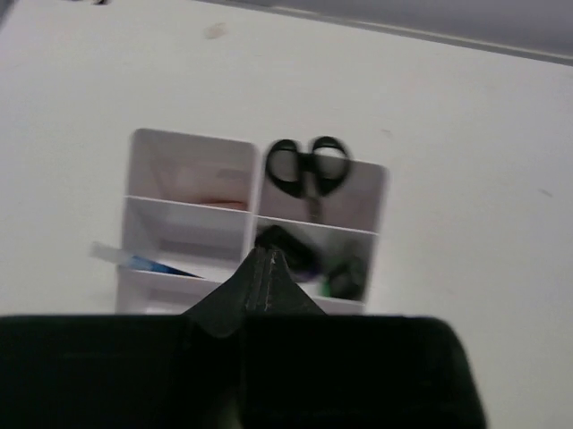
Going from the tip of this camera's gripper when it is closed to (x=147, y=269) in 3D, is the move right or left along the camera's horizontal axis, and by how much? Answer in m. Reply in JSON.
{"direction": "left", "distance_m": 0.095}

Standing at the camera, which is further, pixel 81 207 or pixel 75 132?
pixel 75 132

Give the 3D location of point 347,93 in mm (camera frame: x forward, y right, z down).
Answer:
(451, 88, -160)

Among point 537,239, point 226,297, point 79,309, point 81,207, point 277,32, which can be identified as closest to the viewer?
point 226,297

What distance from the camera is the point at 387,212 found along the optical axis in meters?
0.396

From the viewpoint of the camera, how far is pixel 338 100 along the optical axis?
0.445m

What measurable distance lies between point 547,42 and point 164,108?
559mm

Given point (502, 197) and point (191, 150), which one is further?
point (502, 197)

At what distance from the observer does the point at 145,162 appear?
278 mm

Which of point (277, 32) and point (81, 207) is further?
point (277, 32)

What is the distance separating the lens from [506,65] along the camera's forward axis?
0.490 metres

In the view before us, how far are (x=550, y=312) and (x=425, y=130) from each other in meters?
0.245

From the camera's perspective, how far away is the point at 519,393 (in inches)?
13.35

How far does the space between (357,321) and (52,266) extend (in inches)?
15.41

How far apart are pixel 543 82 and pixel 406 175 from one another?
0.267 metres

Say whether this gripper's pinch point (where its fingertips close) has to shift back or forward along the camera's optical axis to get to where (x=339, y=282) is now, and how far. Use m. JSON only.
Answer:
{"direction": "forward", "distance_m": 0.136}

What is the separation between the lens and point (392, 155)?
0.422 m

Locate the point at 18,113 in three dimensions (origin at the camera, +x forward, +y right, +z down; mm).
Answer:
(403, -303, -122)

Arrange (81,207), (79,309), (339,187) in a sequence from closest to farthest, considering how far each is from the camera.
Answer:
(339,187), (79,309), (81,207)

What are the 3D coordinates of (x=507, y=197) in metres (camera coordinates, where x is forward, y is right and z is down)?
(0.415, 0.271, -0.024)

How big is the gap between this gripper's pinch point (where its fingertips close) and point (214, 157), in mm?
158

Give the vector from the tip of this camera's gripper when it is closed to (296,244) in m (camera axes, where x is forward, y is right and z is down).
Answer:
(0.144, 0.020, 0.005)

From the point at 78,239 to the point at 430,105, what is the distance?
446 millimetres

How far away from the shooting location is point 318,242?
11.56 inches

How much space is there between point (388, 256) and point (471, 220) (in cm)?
11.3

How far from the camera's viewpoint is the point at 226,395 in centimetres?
6.0

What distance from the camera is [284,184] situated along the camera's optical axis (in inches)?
10.95
